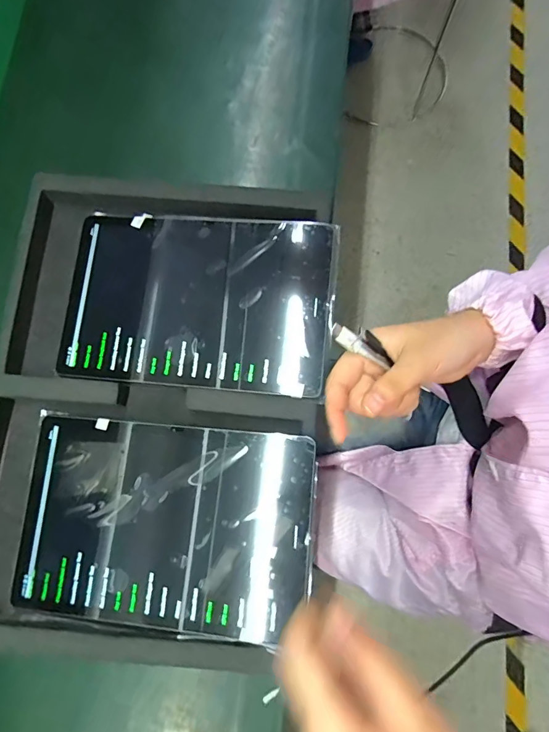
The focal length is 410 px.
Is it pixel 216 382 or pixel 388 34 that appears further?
pixel 388 34

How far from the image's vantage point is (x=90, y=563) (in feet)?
1.182

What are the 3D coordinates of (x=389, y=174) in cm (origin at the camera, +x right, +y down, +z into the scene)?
(35.1, -58.3, 126.2)

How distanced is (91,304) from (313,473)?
266 millimetres

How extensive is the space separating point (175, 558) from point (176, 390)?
0.144 metres

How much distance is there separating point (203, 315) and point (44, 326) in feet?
0.544

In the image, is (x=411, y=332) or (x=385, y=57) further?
(x=385, y=57)

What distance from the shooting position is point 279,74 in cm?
47.2

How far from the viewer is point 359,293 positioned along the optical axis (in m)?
1.134

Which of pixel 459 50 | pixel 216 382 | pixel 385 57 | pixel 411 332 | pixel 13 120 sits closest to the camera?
pixel 411 332

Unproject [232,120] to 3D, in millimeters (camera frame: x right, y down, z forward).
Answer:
(-46, -274, 460)

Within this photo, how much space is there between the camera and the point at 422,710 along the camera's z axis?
0.644 ft

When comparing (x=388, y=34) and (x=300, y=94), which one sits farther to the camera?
(x=388, y=34)

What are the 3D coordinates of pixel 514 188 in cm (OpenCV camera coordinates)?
(73.2, -54.1, 126.0)

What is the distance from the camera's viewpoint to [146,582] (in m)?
0.354

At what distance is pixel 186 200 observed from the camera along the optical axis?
16.22 inches

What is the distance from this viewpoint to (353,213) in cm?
108.0

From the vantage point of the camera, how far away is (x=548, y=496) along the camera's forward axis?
27.0cm

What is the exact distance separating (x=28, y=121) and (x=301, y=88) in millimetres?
313

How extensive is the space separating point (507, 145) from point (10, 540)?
1.582 meters

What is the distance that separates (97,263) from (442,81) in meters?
1.368

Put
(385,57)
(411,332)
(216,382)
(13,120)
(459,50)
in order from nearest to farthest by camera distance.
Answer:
1. (411,332)
2. (216,382)
3. (13,120)
4. (459,50)
5. (385,57)

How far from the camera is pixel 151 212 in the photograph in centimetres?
42.0
